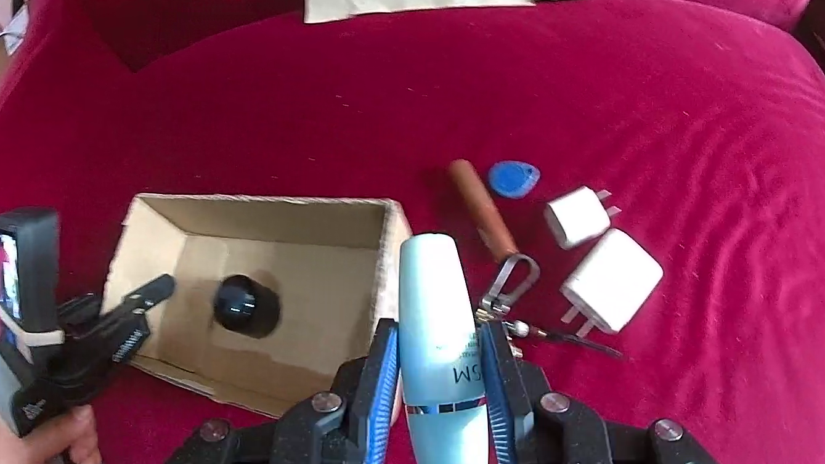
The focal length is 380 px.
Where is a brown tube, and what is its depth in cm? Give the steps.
Pixel: (494, 232)
Endpoints: (455, 160), (507, 257)
Apparent size = √((507 - 455)² + (257 - 160)²) = 110 px
Physical size ≈ 7.5 cm
Distance = focal length × physical size / apparent size = 380 × 7.5 / 110 = 25.9 cm
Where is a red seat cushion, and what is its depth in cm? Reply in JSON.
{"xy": [511, 79], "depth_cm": 29.6}
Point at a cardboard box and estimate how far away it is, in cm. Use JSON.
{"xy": [329, 257], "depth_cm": 25.0}
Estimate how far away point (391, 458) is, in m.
0.20
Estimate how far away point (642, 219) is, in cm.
24.3
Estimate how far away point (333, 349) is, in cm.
22.6
